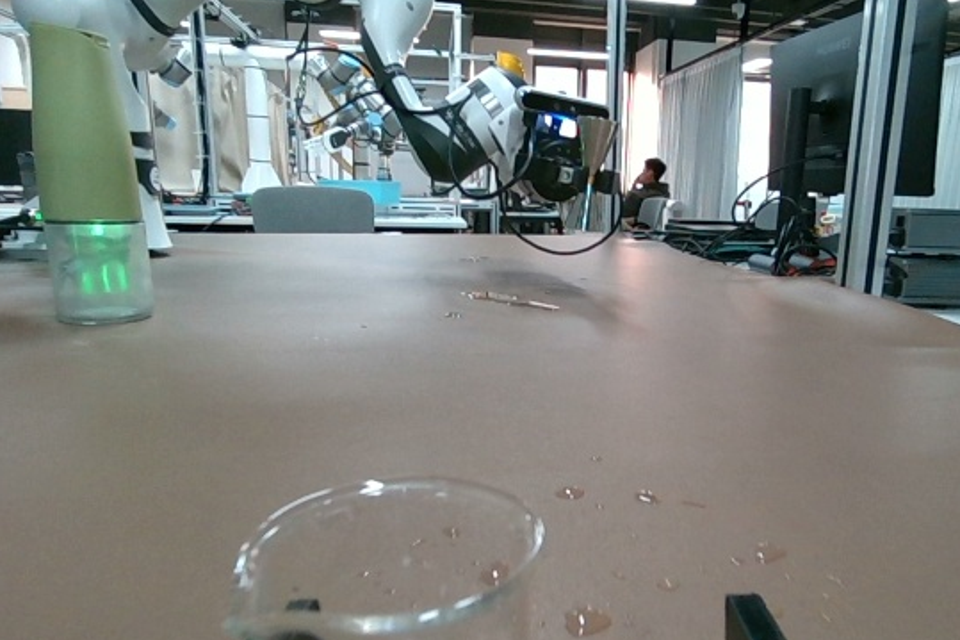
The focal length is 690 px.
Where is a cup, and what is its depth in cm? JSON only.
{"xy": [382, 590], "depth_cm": 20.8}
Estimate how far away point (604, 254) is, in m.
1.355
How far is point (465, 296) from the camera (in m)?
0.778
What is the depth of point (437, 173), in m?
0.788
